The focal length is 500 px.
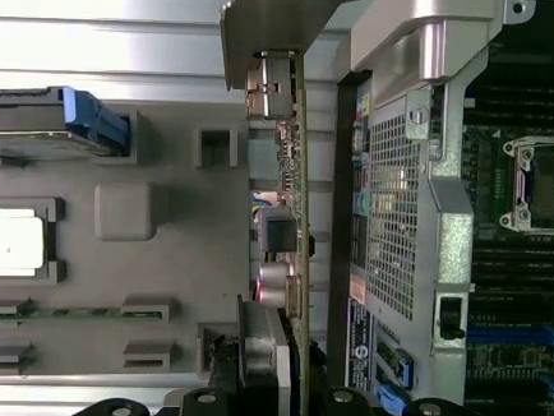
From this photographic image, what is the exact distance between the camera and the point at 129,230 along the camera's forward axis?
244mm

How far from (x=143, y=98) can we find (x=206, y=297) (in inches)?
6.40

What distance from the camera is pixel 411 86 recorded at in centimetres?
27.3

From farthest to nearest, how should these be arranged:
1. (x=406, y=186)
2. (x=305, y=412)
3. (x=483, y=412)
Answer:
(x=483, y=412), (x=406, y=186), (x=305, y=412)

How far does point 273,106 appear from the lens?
0.408ft

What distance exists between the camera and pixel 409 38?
29.0 centimetres

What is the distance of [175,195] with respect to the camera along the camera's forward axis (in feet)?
1.260

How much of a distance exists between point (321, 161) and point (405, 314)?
0.161m

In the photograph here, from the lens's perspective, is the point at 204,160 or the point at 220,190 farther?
the point at 220,190

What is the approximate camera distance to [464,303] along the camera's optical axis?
239 mm

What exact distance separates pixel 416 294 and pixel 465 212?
0.162 ft

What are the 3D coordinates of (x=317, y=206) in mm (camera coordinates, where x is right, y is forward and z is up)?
(31, 401, 2)

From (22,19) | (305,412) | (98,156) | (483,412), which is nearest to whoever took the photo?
(305,412)

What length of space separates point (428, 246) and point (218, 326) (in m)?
0.194

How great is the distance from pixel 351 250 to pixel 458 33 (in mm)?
188

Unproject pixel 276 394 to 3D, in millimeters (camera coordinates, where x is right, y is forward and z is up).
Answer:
(0, 115, -43)

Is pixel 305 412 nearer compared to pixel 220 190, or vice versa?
pixel 305 412

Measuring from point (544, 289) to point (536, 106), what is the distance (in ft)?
0.460

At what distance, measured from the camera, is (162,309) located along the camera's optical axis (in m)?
0.361

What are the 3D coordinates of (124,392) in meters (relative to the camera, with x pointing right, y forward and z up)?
(-0.121, 0.391, -0.147)

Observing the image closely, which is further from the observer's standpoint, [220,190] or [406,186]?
[220,190]

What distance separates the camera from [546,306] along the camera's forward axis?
1.315ft

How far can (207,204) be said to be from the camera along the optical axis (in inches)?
15.25
